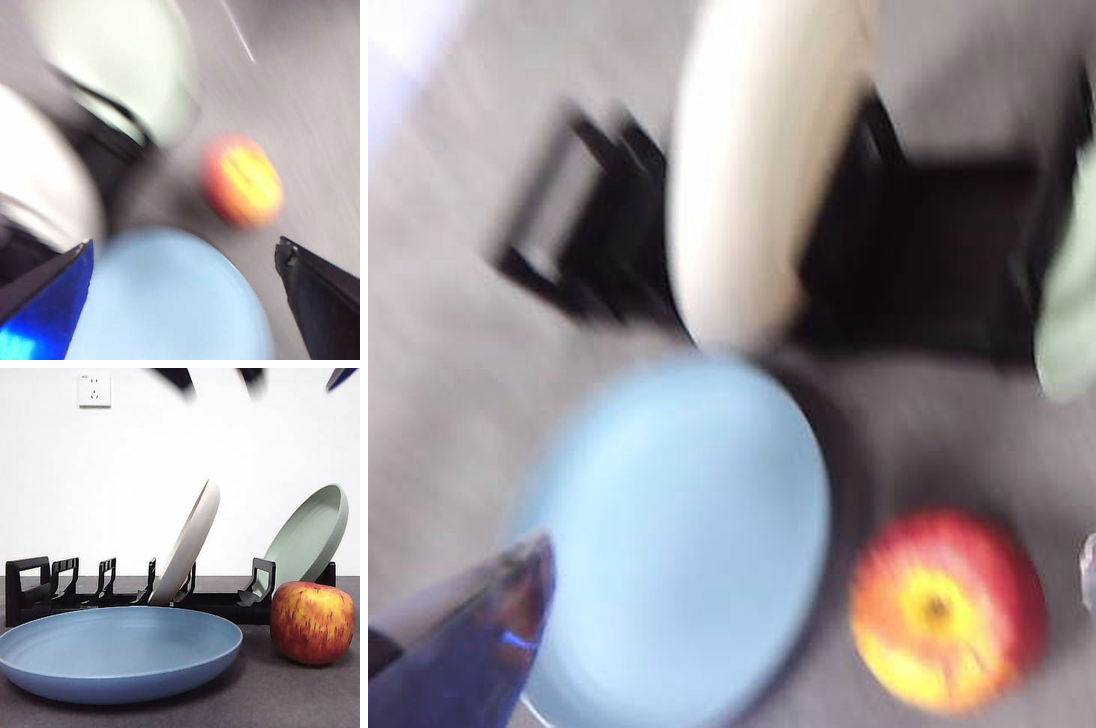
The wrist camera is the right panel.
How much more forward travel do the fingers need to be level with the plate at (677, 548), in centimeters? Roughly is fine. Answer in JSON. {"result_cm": 24}
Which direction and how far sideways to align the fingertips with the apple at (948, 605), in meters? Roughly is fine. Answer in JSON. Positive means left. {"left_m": -0.04}
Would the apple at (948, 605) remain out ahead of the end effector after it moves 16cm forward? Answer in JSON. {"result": false}
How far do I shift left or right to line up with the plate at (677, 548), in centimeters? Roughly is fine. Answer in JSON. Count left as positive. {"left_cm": 8}
